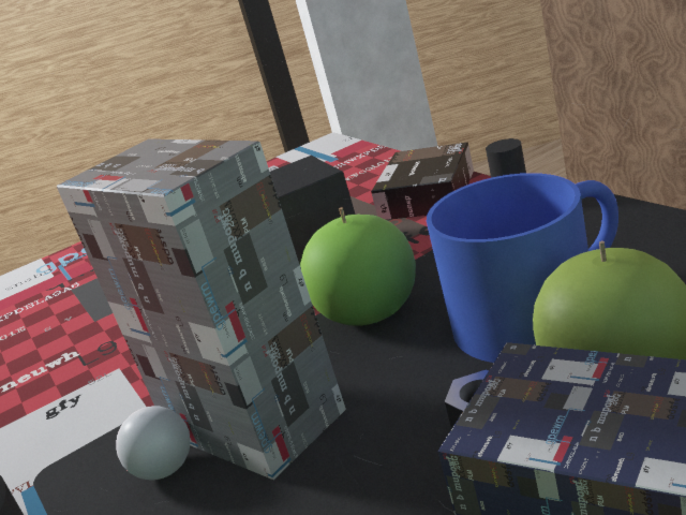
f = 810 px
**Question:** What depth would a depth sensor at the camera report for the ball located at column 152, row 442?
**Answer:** 0.432 m.

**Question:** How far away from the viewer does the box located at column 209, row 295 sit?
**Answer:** 0.381 m.

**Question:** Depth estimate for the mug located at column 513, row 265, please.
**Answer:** 0.432 m.

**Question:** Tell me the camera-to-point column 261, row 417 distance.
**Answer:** 0.415 m.

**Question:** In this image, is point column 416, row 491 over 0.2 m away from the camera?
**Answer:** Yes.

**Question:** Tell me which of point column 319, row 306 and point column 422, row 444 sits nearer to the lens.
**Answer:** Point column 422, row 444.

